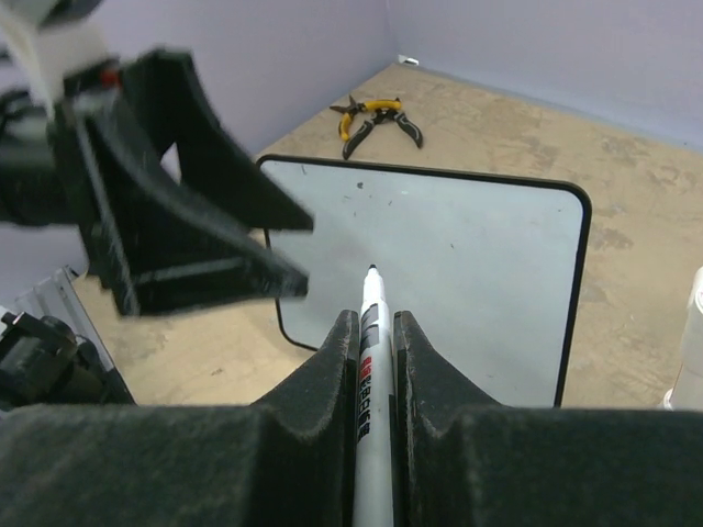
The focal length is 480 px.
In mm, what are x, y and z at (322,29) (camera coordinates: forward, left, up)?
(861, 51, 419)

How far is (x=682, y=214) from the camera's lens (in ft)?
1.708

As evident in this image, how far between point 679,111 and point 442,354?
19.13 inches

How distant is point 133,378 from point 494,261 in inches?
18.26

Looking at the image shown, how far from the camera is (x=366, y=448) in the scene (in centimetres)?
9.4

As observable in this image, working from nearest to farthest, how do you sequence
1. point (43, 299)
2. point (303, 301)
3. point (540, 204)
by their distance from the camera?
1. point (540, 204)
2. point (303, 301)
3. point (43, 299)

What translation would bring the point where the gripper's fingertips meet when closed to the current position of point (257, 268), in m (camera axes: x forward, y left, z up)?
(0.083, 0.052, 0.026)

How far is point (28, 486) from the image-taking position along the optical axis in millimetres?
32

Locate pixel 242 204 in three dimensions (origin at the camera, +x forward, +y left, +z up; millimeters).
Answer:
(289, 64, 35)

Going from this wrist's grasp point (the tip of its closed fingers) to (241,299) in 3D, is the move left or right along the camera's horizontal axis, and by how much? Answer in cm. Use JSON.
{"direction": "left", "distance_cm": 6.2}

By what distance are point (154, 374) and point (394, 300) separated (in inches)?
13.16

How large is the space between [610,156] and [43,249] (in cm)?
83.6

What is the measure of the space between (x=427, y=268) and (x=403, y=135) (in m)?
0.433

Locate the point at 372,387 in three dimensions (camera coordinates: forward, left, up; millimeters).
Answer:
(111, -5, -29)

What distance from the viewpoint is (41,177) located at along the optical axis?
22.1 centimetres

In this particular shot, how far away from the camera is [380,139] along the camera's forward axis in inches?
30.89

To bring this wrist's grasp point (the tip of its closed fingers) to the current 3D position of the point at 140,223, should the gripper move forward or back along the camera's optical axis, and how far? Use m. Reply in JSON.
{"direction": "forward", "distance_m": 0.068}

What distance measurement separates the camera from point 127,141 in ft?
0.634

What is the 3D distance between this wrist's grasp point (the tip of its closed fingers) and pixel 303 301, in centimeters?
35.3

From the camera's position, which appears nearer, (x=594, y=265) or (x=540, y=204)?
(x=540, y=204)

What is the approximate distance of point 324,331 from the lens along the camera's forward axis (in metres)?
0.497

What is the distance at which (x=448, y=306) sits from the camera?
0.404 m

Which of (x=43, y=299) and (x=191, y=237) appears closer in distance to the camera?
(x=191, y=237)

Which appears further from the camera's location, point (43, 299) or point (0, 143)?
point (43, 299)

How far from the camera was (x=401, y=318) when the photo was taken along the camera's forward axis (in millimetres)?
136

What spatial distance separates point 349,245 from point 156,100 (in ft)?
0.717

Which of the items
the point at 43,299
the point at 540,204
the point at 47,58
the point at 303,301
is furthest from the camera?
the point at 43,299
